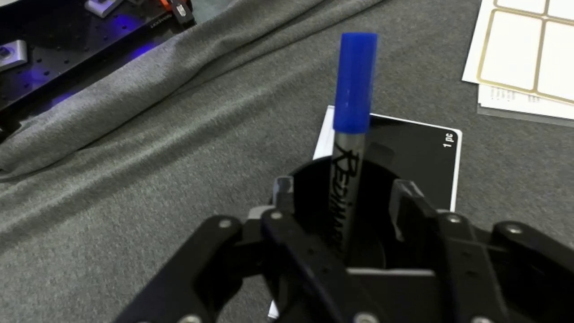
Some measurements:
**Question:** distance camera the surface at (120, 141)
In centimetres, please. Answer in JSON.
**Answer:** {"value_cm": 32.8}

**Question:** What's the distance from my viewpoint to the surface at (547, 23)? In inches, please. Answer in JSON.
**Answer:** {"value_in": 13.9}

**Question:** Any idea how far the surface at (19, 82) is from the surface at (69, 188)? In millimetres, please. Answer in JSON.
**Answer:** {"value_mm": 151}

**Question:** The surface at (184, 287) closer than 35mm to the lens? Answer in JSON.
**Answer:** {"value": false}

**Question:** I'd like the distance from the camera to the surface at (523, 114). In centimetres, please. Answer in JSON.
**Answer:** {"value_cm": 31.1}

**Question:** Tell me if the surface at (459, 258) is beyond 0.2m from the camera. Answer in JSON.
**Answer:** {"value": false}

